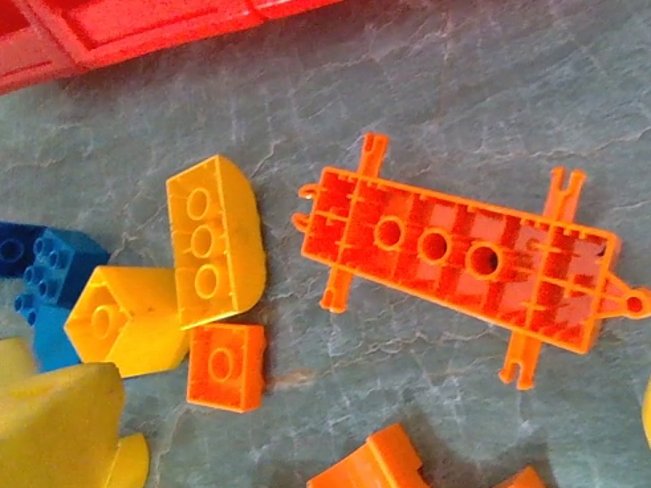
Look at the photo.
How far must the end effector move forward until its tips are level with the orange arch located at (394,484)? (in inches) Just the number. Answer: 1.3
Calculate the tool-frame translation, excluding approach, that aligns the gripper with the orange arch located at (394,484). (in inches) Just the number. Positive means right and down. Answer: +0.1, +2.9
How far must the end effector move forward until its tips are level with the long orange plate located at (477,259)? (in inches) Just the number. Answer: 2.3
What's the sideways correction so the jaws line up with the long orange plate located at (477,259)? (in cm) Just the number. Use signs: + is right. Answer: +2.7
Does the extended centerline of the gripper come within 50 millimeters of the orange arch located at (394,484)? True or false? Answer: false
